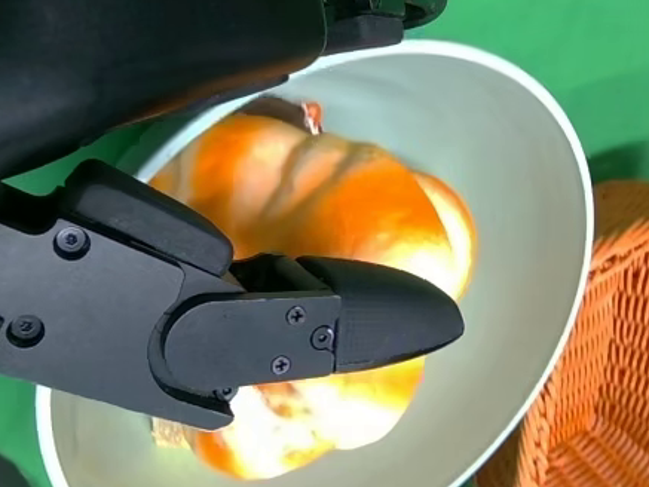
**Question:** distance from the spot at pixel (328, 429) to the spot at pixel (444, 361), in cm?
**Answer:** approx 9.7 centimetres

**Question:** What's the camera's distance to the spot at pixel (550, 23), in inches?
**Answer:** Roughly 11.6 inches.

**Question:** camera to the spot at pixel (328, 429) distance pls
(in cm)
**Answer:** Around 21.1 centimetres.

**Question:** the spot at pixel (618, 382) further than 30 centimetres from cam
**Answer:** yes

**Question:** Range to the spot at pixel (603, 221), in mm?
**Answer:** It's 290 millimetres away.

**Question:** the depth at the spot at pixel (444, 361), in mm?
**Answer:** Its depth is about 288 millimetres.

